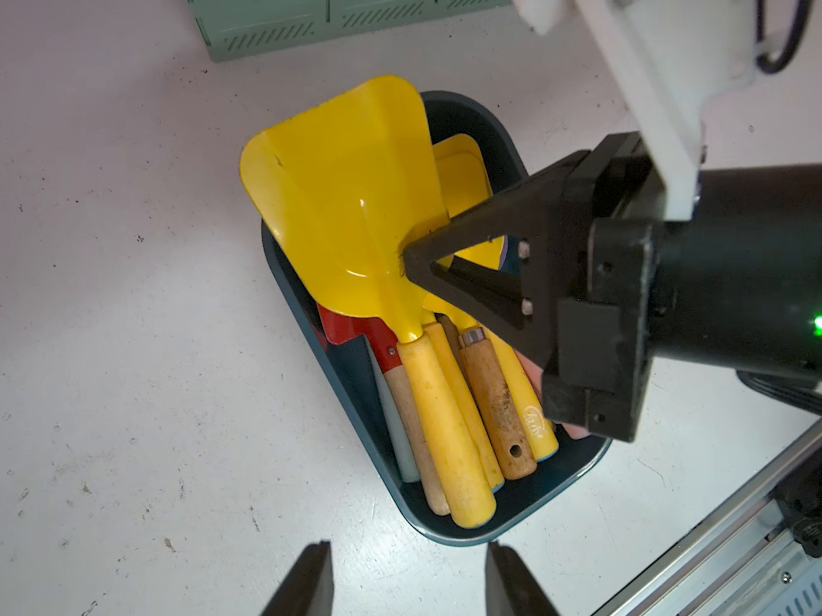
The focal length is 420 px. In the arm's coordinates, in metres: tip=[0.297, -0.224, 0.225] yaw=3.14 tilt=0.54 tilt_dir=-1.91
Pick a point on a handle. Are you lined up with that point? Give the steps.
Handle: at (451, 444)
Going straight down, the gripper lands at: (356, 436)
Error right in the image ≈ 0.053 m
Error up in the image ≈ -0.004 m
Image right, in the arm's axes = (cos(yaw), sin(yaw)) = (cos(3.14), sin(3.14)) = (-1.000, 0.002)
Image up, in the arm's axes = (-sin(yaw), cos(yaw)) = (-0.002, -1.000)
Move = error right × image right + error up × image up = 0.053 × (-1.000, 0.002) + (-0.004) × (-0.002, -1.000) = (-0.053, 0.004) m
Target = tip + move = (0.297, -0.224) + (-0.053, 0.004) = (0.244, -0.220) m
Length of the move = √((-0.053)² + 0.004²) = 0.053 m
Lined up (within 0.02 m)? 0.053 ≥ 0.02, so no
